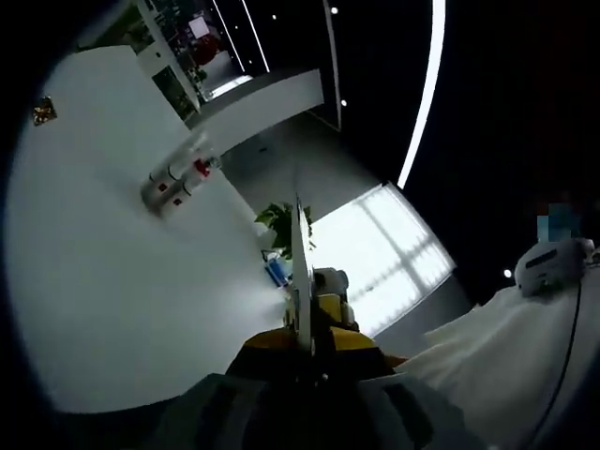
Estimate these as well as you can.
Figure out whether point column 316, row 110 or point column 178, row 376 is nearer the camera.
point column 178, row 376
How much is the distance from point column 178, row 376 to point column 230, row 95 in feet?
10.3
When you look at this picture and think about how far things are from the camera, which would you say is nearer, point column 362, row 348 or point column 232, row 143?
point column 362, row 348
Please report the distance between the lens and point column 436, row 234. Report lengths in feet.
8.1
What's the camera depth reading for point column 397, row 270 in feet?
7.9
